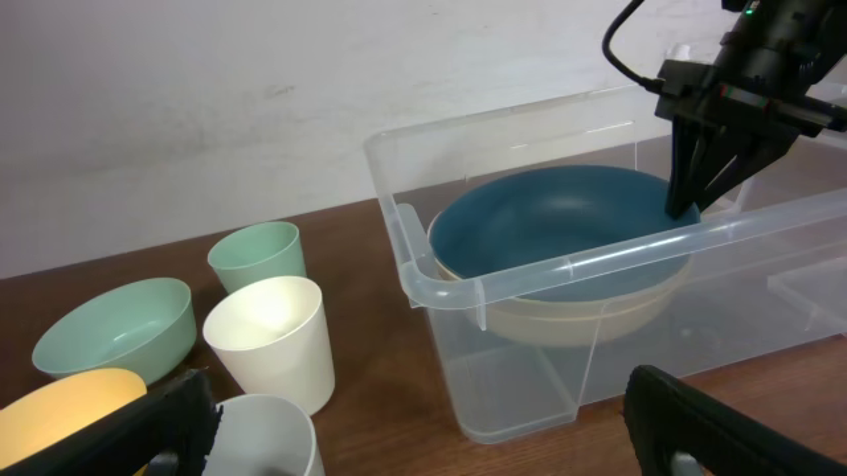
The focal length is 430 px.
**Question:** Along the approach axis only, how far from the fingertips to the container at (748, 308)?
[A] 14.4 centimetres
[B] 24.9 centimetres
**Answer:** A

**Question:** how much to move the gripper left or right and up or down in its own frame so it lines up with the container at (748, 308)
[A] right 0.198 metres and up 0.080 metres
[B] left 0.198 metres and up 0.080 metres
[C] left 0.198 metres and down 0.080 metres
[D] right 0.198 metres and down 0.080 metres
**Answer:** D

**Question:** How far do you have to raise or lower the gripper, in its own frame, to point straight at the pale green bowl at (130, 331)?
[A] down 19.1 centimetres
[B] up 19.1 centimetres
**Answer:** A

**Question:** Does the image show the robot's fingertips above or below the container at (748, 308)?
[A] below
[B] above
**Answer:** A

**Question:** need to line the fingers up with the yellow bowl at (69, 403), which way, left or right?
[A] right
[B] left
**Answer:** B

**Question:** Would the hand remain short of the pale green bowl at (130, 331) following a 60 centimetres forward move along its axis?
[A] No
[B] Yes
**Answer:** A

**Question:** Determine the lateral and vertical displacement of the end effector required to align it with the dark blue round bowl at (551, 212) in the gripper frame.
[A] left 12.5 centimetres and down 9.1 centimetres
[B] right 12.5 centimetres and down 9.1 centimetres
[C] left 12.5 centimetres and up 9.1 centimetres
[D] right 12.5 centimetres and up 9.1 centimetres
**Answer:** B

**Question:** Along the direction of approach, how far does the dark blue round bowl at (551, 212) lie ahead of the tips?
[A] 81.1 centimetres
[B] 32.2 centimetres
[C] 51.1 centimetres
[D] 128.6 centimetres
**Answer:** B

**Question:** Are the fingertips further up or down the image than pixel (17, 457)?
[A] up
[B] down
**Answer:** A

